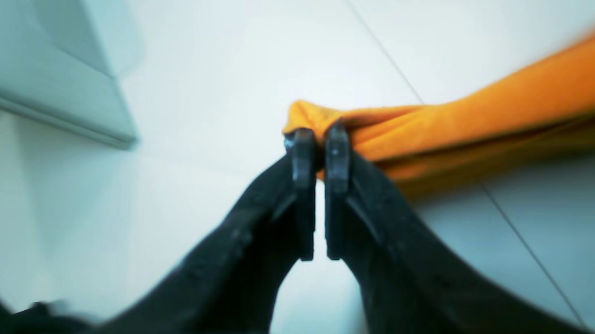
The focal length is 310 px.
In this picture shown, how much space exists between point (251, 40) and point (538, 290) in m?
0.393

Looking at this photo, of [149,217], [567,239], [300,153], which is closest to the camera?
[300,153]

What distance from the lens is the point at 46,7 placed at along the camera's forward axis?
1.298 feet

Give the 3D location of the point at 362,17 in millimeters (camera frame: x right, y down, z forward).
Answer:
(74, -169, 343)

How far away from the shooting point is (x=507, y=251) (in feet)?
0.804

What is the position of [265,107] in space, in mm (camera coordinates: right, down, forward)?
(-36, -68, 361)

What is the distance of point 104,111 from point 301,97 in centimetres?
23.3

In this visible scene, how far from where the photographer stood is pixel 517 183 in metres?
0.250

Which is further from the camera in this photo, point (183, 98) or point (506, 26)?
point (183, 98)

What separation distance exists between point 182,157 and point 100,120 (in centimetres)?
9.5

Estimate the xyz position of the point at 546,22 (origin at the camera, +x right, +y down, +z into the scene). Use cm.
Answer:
(23.8, -13.9, 27.3)

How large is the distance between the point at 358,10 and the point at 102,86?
32.7 centimetres

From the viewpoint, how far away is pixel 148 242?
37.6 centimetres

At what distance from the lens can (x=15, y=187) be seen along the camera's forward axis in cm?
48.1

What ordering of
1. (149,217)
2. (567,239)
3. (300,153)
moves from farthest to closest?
(149,217) → (567,239) → (300,153)

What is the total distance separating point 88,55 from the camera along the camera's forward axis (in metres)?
0.417

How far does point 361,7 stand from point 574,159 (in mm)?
260

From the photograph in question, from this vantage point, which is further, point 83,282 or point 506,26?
point 83,282

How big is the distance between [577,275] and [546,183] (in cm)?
7.6

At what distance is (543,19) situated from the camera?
27.5 cm

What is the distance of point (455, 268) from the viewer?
2.29 inches

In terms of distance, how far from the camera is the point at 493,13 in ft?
0.960

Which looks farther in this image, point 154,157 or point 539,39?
point 154,157
